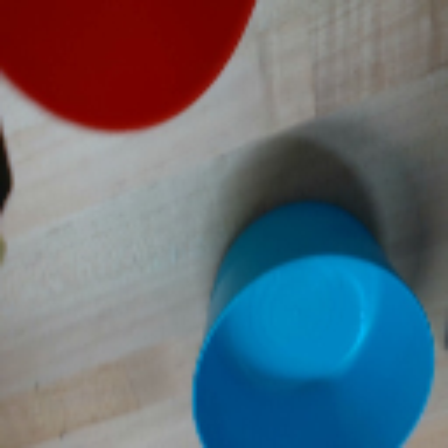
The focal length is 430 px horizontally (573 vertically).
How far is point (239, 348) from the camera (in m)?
0.230
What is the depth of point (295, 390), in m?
0.242
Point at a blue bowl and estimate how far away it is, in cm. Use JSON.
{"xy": [313, 341], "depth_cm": 23.4}
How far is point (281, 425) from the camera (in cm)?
23.5
